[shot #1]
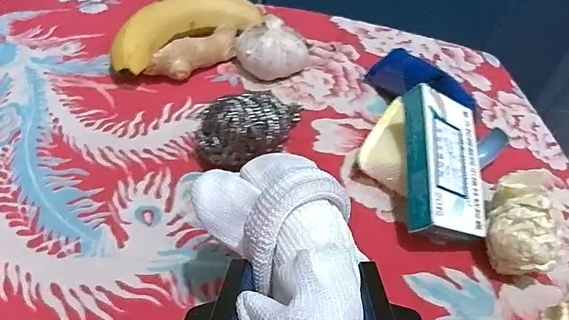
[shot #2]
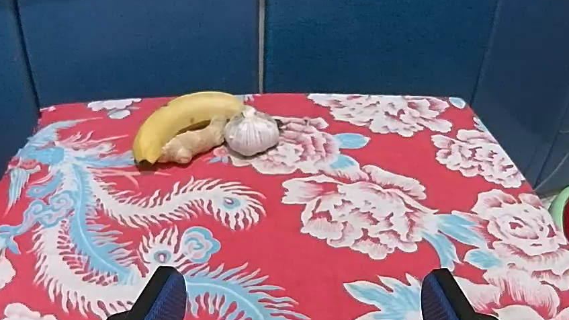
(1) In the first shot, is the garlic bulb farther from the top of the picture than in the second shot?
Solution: No.
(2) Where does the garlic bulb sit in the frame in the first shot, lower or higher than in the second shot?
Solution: Higher.
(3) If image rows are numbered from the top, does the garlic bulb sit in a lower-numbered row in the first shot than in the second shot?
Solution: Yes.
